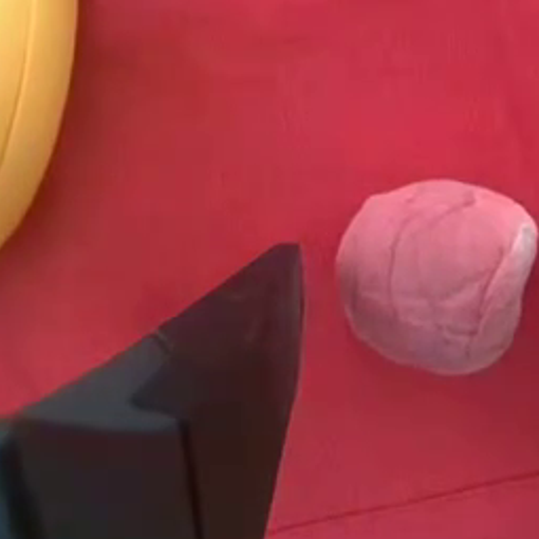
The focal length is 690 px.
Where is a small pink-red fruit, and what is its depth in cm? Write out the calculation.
Position in the image: (436, 273)
Opposite edges: (339, 250), (524, 297)
Apparent size = sqrt((524 - 339)^2 + (297 - 250)^2) = 191 px
True size ≈ 3.1 cm
Distance = focal length * true size / apparent size = 690 * 3.1 / 191 = 11.2 cm
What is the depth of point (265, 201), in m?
0.126
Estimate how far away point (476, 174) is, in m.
0.124
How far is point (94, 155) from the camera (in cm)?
12.7
